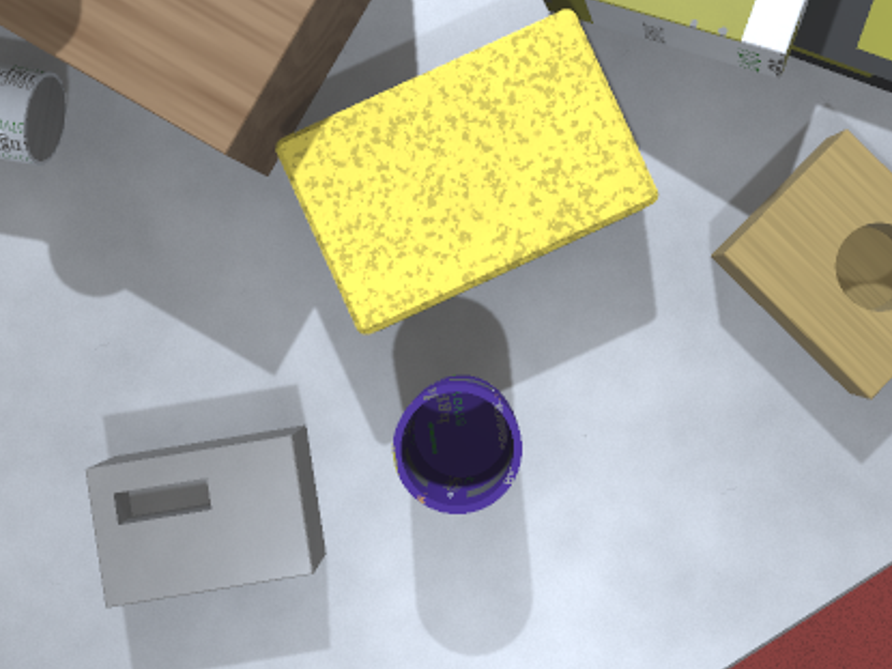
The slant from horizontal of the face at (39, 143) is 90°.
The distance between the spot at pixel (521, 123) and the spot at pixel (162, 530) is 18 cm.
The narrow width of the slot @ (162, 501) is 1 cm.
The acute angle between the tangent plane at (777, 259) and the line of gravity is 90°.
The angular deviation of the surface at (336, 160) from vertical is 90°.
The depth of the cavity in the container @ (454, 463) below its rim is 5 cm.
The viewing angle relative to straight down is 3°.
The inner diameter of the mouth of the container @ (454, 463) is 4 cm.
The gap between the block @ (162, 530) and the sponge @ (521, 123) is 4 cm.
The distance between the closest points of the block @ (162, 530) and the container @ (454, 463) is 3 cm.
